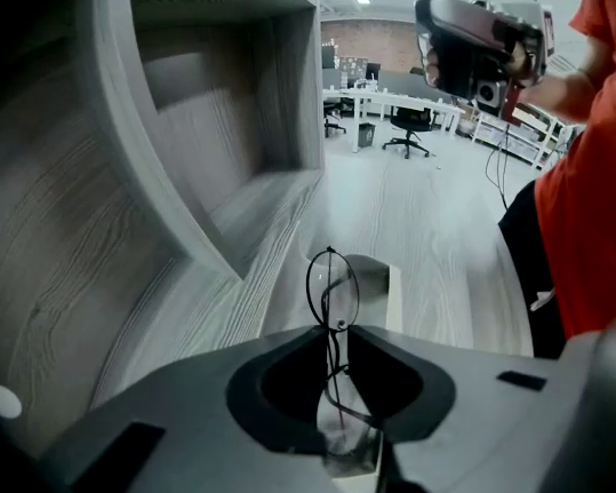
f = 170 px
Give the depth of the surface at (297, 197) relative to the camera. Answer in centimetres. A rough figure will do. about 26 centimetres
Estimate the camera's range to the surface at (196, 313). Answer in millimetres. about 154 millimetres
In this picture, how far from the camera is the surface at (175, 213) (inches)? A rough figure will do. about 4 inches
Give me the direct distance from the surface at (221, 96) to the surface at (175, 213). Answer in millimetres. about 224 millimetres
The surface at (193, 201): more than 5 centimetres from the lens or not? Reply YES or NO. YES
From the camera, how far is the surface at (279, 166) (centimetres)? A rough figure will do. about 33 centimetres
